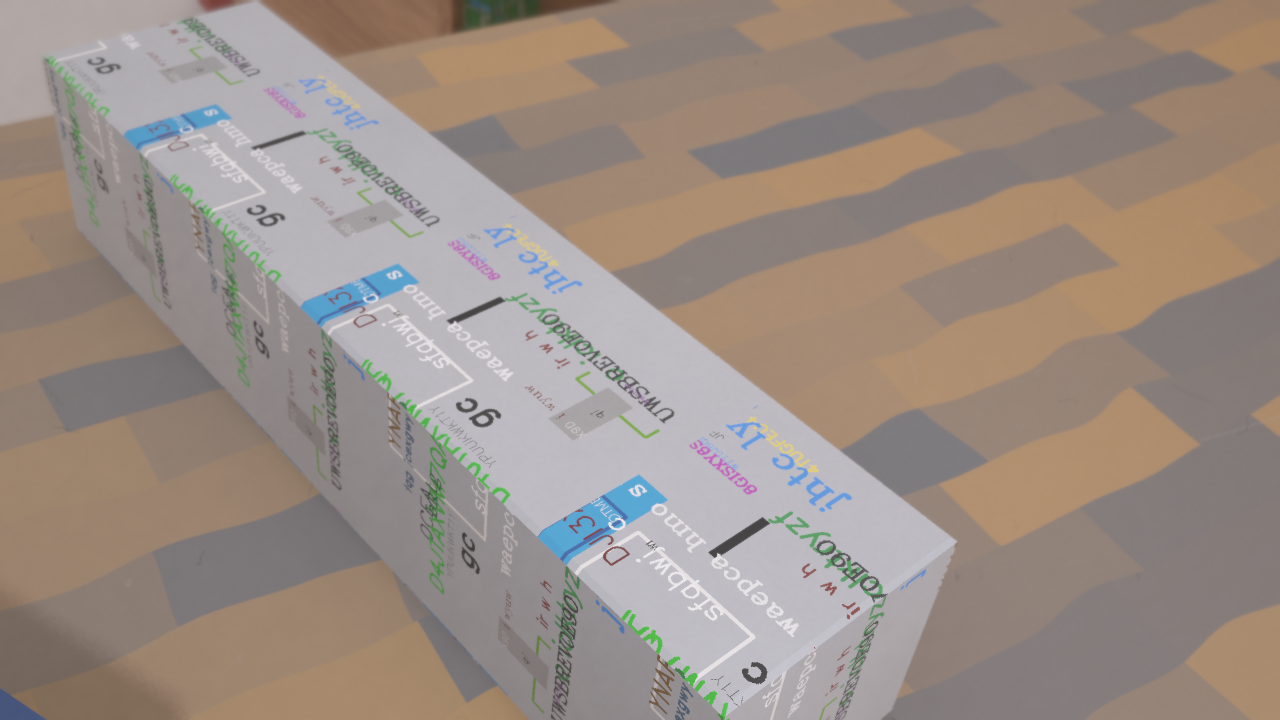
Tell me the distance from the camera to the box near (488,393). 7.5 inches.
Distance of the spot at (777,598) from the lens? 6.6 inches.
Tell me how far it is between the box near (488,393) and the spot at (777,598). 2.0 inches.
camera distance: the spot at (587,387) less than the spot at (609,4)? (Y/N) Y.
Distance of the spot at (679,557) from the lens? 6.7 inches.
